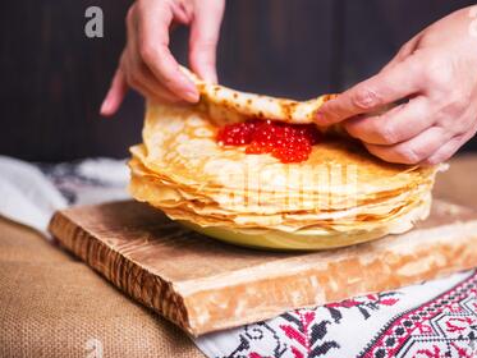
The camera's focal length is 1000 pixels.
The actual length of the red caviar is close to 7.0 cm.
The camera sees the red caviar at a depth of 70.2 cm.
